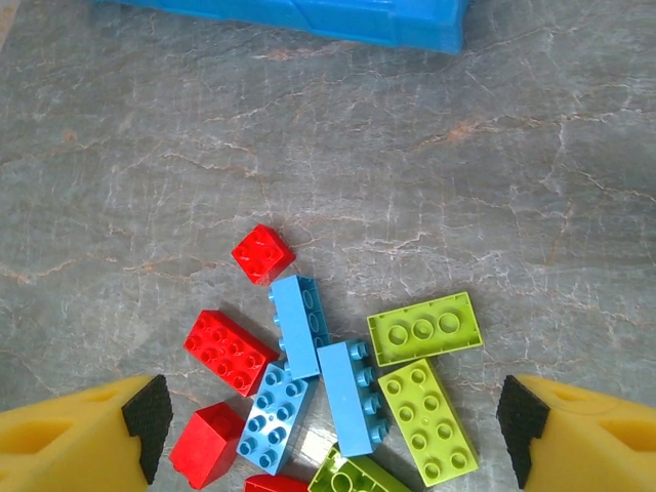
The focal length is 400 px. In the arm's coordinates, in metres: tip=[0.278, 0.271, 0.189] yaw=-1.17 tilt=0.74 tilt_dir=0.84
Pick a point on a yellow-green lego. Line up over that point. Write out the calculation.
Yellow-green lego: pixel (340, 474)
Spot straight below the gripper: (431, 350)
Offset right in the image ≈ -0.055 m
Offset up in the image ≈ -0.072 m
Image right, in the arm's axes = (cos(yaw), sin(yaw)) = (cos(-1.17), sin(-1.17)) = (0.390, -0.921)
Image up, in the arm's axes = (-sin(yaw), cos(yaw)) = (0.921, 0.390)
Move = offset right × image right + offset up × image up = -0.055 × (0.390, -0.921) + (-0.072) × (0.921, 0.390) = (-0.088, 0.023) m
Target = tip + move = (0.278, 0.271) + (-0.088, 0.023) = (0.190, 0.294) m
Distance to move = √((-0.088)² + 0.023²) = 0.091 m
Lined up already (within 0.02 m)? 0.091 ≥ 0.02, so no
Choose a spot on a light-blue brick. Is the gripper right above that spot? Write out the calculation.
Light-blue brick: pixel (299, 317)
Spot straight below the gripper: (431, 350)
Offset right in the image ≈ -0.077 m
Offset up in the image ≈ 0.021 m
Image right, in the arm's axes = (cos(yaw), sin(yaw)) = (cos(-1.17), sin(-1.17)) = (0.390, -0.921)
Image up, in the arm's axes = (-sin(yaw), cos(yaw)) = (0.921, 0.390)
Move = offset right × image right + offset up × image up = -0.077 × (0.390, -0.921) + 0.021 × (0.921, 0.390) = (-0.011, 0.079) m
Target = tip + move = (0.278, 0.271) + (-0.011, 0.079) = (0.267, 0.350) m
Distance to move = √((-0.011)² + 0.079²) = 0.080 m
Lined up (within 0.02 m)? 0.080 ≥ 0.02, so no
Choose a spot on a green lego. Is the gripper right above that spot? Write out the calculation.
Green lego: pixel (443, 451)
Spot straight below the gripper: (431, 350)
Offset right in the image ≈ 0.005 m
Offset up in the image ≈ -0.054 m
Image right, in the arm's axes = (cos(yaw), sin(yaw)) = (cos(-1.17), sin(-1.17)) = (0.390, -0.921)
Image up, in the arm's axes = (-sin(yaw), cos(yaw)) = (0.921, 0.390)
Move = offset right × image right + offset up × image up = 0.005 × (0.390, -0.921) + (-0.054) × (0.921, 0.390) = (-0.048, -0.026) m
Target = tip + move = (0.278, 0.271) + (-0.048, -0.026) = (0.230, 0.245) m
Distance to move = √((-0.048)² + (-0.026)²) = 0.055 m
Lined up (within 0.02 m)? 0.055 ≥ 0.02, so no
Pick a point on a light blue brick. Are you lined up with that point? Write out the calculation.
Light blue brick: pixel (361, 425)
Spot straight below the gripper: (431, 350)
Offset right in the image ≈ -0.038 m
Offset up in the image ≈ -0.041 m
Image right, in the arm's axes = (cos(yaw), sin(yaw)) = (cos(-1.17), sin(-1.17)) = (0.390, -0.921)
Image up, in the arm's axes = (-sin(yaw), cos(yaw)) = (0.921, 0.390)
Move = offset right × image right + offset up × image up = -0.038 × (0.390, -0.921) + (-0.041) × (0.921, 0.390) = (-0.053, 0.019) m
Target = tip + move = (0.278, 0.271) + (-0.053, 0.019) = (0.225, 0.290) m
Distance to move = √((-0.053)² + 0.019²) = 0.056 m
Lined up (within 0.02 m)? 0.056 ≥ 0.02, so no
